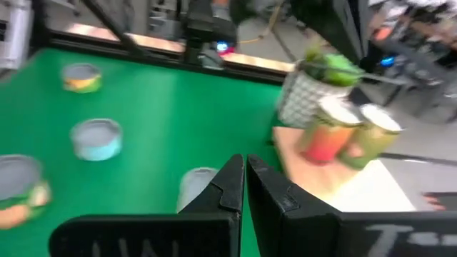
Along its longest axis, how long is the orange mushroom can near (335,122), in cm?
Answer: 11.0 cm
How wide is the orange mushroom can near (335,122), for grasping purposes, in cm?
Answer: 6.0 cm
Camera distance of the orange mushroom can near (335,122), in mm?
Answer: 339 mm
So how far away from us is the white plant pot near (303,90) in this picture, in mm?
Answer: 471 mm
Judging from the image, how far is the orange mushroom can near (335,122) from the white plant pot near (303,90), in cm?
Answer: 14.8 cm
